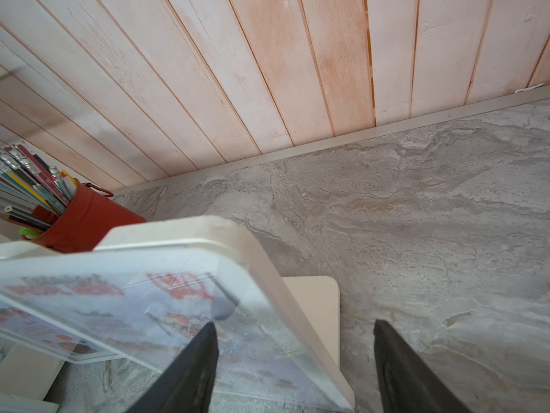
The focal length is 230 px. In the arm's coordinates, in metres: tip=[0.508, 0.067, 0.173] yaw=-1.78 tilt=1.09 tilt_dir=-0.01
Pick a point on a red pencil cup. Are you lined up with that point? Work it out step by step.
Red pencil cup: pixel (92, 214)
Spot straight below the gripper: (299, 335)
Gap right in the picture ≈ -0.343 m
Gap up in the picture ≈ 0.162 m
Picture right, in the arm's axes = (cos(yaw), sin(yaw)) = (cos(-1.78), sin(-1.78)) = (-0.208, -0.978)
Picture up, in the arm's axes = (-sin(yaw), cos(yaw)) = (0.978, -0.208)
Move = gap right · picture right + gap up · picture up = -0.343 · (-0.208, -0.978) + 0.162 · (0.978, -0.208) = (0.230, 0.302) m
Goal = tip + move = (0.508, 0.067) + (0.230, 0.302) = (0.738, 0.369) m
Distance to move = √(0.230² + 0.302²) = 0.380 m
Lined up (within 0.02 m)? 0.380 ≥ 0.02, so no
